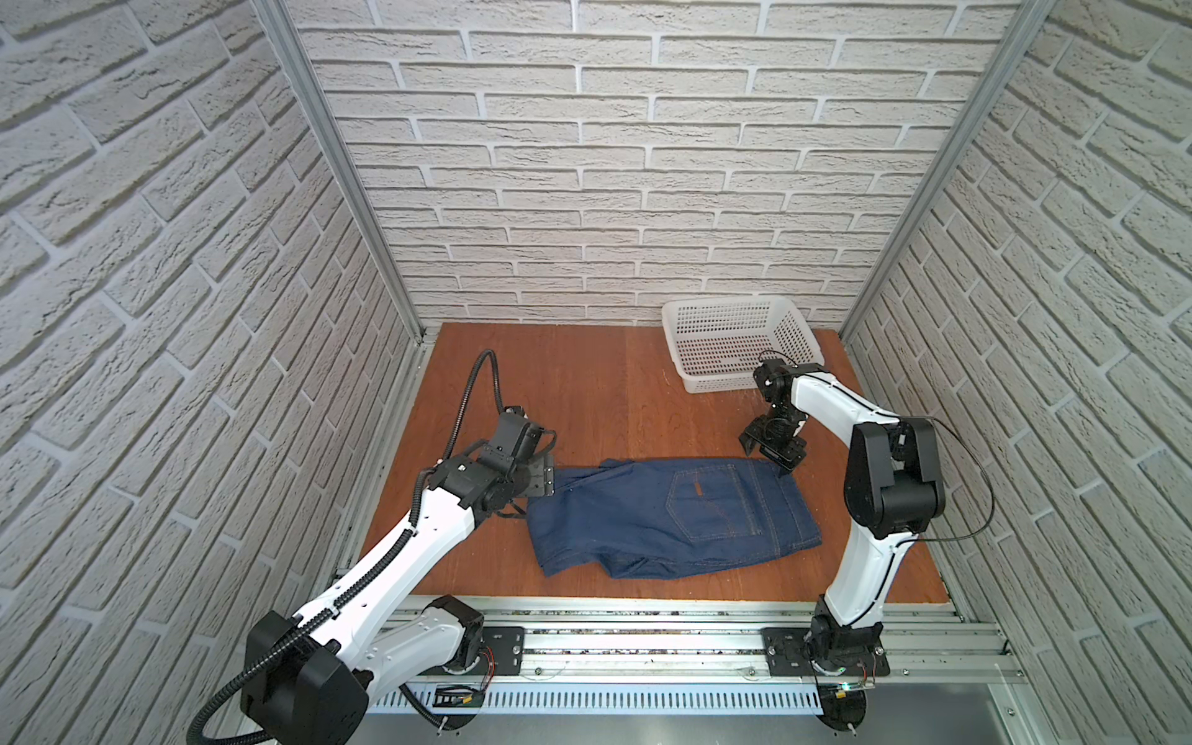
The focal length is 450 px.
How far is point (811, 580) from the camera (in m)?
0.843
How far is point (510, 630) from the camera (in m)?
0.770
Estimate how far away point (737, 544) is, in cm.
84.2
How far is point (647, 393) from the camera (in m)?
1.120
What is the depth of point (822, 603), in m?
0.692
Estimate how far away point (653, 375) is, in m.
1.154
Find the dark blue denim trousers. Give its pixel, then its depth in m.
(620, 519), 0.879 m
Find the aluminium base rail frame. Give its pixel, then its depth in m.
(585, 654), 0.766 m
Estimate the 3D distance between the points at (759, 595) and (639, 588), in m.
0.221
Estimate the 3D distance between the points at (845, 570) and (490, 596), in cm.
59.3
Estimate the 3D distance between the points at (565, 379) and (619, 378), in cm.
13.8
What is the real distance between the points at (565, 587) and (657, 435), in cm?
38.1
